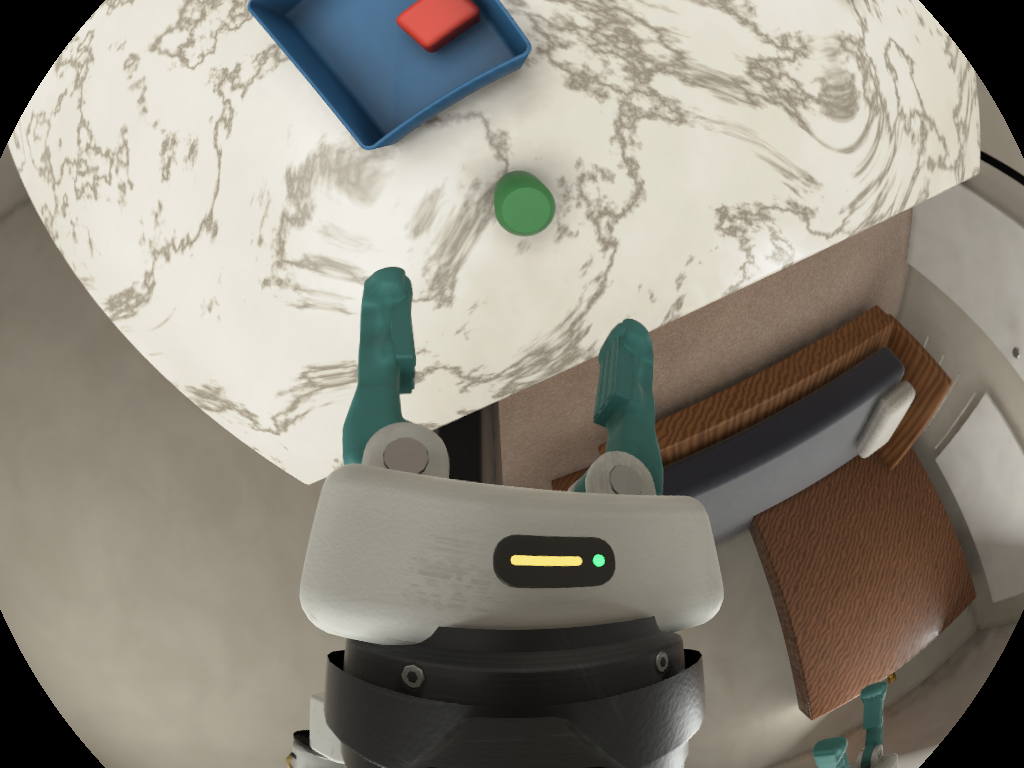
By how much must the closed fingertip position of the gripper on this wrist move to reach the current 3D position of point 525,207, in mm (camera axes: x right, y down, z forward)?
(9, -97, 93)

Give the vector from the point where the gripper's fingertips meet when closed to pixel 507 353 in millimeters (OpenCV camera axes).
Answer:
(-5, -9, 257)

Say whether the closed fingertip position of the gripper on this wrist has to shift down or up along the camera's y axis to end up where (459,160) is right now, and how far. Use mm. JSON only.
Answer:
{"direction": "up", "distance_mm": 159}

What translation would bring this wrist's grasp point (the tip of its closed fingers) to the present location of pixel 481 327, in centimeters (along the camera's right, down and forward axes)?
(-3.3, -3.4, 23.1)

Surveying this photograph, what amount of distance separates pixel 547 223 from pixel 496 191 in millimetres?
48

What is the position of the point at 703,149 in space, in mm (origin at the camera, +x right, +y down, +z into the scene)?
(177, -216, 223)

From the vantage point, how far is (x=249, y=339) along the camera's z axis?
0.329 metres

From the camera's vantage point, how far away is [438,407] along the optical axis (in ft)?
1.413

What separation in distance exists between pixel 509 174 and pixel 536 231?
6.1 centimetres

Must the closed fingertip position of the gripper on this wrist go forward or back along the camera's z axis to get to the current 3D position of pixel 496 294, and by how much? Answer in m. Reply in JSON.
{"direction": "forward", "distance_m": 0.205}

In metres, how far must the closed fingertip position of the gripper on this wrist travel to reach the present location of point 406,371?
0.049

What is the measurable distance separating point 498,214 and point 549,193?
0.129ft

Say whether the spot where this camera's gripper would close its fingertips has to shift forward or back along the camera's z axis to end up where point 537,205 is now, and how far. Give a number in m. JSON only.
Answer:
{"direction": "forward", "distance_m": 0.092}

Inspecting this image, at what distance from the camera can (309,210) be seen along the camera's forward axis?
243mm

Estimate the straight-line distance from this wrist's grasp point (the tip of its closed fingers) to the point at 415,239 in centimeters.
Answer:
21.0

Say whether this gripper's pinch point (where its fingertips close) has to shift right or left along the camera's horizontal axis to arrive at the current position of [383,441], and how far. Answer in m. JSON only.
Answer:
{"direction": "left", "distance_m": 0.027}

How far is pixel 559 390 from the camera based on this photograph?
5.021ft

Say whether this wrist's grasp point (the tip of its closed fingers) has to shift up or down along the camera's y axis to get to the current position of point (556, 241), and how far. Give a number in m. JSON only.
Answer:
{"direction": "up", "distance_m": 0.106}

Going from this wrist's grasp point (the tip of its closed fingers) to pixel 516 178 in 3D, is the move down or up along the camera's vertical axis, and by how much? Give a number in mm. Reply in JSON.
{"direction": "up", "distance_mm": 122}

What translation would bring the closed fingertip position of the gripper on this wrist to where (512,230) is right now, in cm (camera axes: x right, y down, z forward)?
(0.0, -8.5, 10.6)
